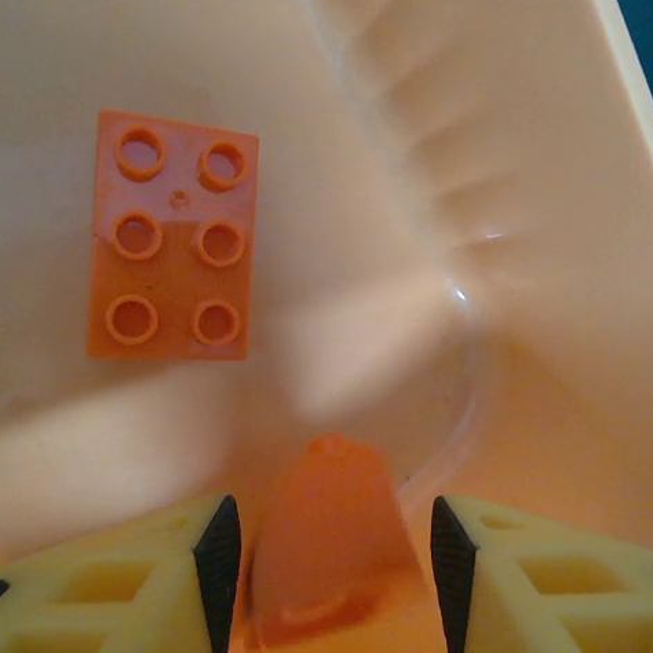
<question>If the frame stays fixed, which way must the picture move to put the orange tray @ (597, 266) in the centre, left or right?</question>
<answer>Left.</answer>
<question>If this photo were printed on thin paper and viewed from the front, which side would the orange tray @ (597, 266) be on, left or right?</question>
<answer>Right.</answer>
